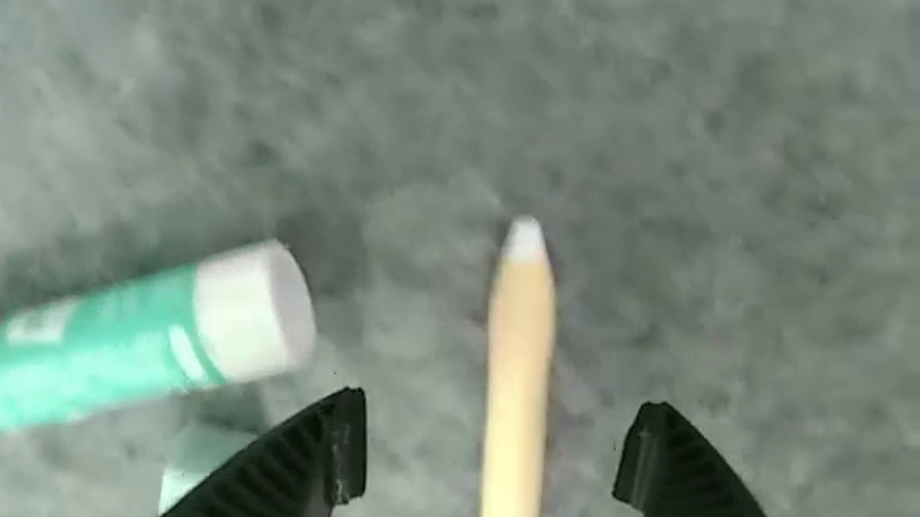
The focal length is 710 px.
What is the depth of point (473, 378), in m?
0.14
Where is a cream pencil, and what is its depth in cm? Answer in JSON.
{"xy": [519, 378], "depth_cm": 13.3}
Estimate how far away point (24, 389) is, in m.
0.12
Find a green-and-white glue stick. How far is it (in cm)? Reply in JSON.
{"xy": [97, 348], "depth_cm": 12.3}
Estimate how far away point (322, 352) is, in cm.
13.5
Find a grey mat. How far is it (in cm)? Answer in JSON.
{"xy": [730, 108], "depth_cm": 11.5}
